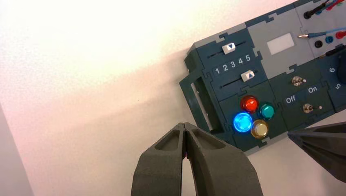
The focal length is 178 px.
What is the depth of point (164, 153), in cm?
8.6
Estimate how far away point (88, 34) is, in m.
0.366
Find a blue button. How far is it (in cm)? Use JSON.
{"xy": [242, 121], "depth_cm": 30.0}
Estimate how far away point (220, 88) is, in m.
0.304
